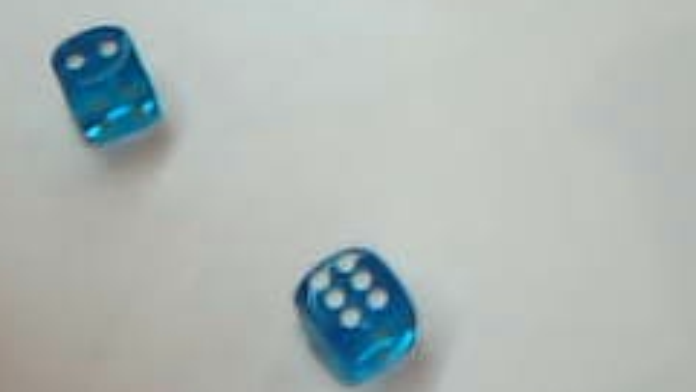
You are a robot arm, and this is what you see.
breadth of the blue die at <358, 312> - 1.3cm
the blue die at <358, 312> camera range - 15.6cm
